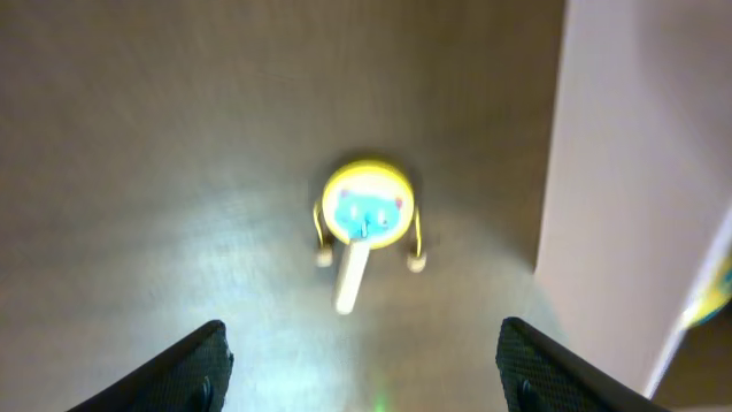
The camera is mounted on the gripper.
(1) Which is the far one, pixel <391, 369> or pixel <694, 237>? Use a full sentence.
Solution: Seen from the camera, of pixel <391, 369> and pixel <694, 237> the further one is pixel <391, 369>.
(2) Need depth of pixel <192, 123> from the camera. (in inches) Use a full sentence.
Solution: Pixel <192, 123> appears at a camera distance of 7 inches.
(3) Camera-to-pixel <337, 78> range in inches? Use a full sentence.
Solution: The estimated depth of pixel <337, 78> from the camera is 7 inches.
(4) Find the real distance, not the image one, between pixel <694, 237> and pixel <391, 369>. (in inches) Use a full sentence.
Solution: The straight-line distance between pixel <694, 237> and pixel <391, 369> is 10 inches.
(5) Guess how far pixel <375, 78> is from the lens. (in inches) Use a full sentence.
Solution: The distance between the lens and pixel <375, 78> is 7 inches.
